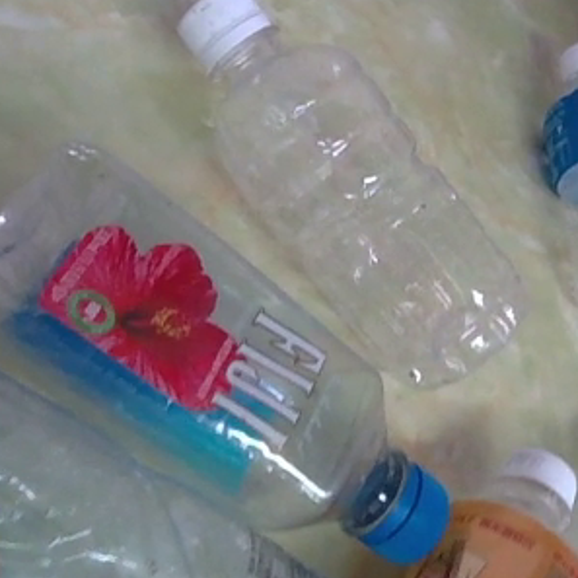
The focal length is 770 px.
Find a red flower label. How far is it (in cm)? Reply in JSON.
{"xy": [143, 308], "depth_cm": 20.1}
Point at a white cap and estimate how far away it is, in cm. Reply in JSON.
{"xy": [228, 16], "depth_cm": 26.9}
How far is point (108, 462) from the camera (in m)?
0.176
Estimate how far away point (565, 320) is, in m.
0.405
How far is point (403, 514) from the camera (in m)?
0.237
